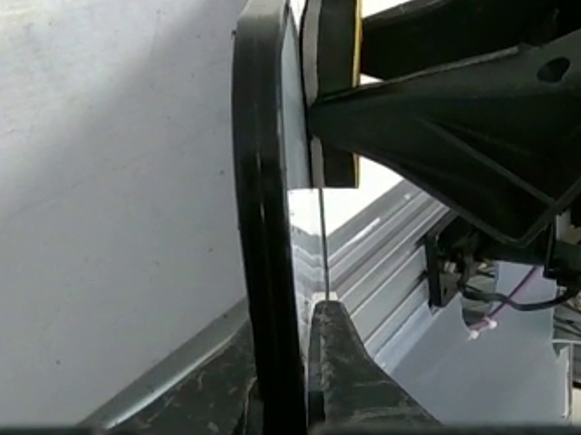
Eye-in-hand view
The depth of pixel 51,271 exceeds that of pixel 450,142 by 6 centimetres.
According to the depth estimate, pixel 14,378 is 26 centimetres from the camera.
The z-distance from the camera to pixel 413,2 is 22 centimetres.
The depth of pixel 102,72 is 28 centimetres.
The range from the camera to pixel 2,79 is 25 centimetres.
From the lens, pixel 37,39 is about 25 centimetres away.
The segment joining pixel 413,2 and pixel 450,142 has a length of 5 centimetres.
